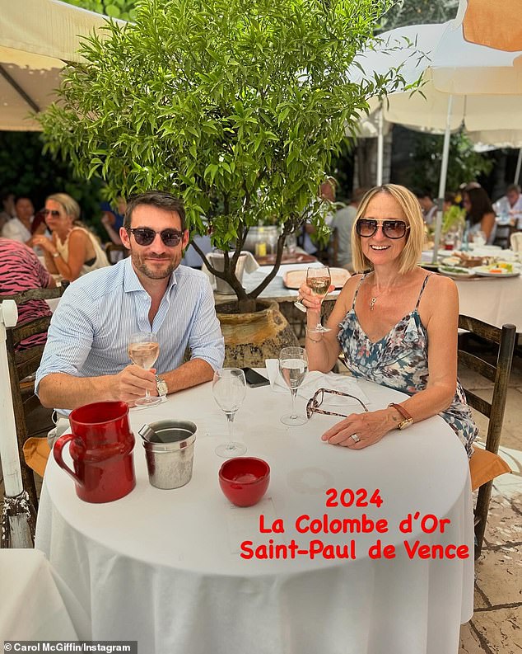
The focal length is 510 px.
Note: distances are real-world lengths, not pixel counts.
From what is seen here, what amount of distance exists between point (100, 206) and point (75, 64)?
7371mm

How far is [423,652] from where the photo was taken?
1225mm

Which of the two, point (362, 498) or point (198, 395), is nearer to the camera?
point (362, 498)

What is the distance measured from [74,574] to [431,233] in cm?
584

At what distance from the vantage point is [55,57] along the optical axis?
108 inches

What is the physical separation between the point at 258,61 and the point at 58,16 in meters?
1.23

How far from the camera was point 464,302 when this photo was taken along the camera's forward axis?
4.43 metres

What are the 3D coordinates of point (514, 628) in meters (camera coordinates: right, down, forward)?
(1.00, 1.19, 2.03)

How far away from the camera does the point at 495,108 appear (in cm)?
648

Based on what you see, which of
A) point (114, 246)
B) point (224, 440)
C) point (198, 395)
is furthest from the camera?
point (114, 246)

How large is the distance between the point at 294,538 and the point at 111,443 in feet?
1.62

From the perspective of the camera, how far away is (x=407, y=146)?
12.6 metres

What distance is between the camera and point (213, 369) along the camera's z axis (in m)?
2.13

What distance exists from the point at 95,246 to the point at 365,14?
306 cm

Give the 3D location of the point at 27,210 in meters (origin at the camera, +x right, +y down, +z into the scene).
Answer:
(-3.46, -1.72, 7.61)

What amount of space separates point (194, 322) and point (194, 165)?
75 cm

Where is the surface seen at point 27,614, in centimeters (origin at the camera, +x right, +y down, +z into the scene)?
(-46, 57, 102)

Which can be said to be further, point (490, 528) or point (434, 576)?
point (490, 528)

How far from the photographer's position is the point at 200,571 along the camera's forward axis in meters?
1.07

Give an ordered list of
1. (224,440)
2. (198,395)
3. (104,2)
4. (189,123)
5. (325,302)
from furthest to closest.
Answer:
(104,2)
(325,302)
(189,123)
(198,395)
(224,440)

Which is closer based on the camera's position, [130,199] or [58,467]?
[58,467]

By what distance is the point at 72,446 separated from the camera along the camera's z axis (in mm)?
1255

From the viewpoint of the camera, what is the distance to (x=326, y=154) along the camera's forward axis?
2.65 metres
